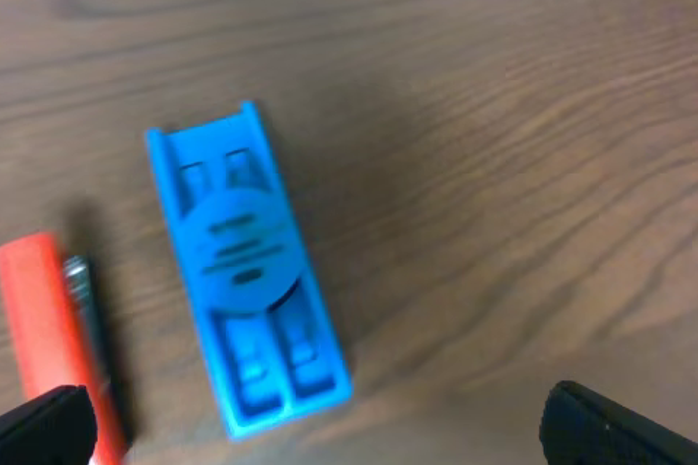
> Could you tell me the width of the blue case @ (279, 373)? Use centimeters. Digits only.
5
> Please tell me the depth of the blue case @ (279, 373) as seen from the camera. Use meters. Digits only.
0.19
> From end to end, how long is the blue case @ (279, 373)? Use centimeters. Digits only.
14
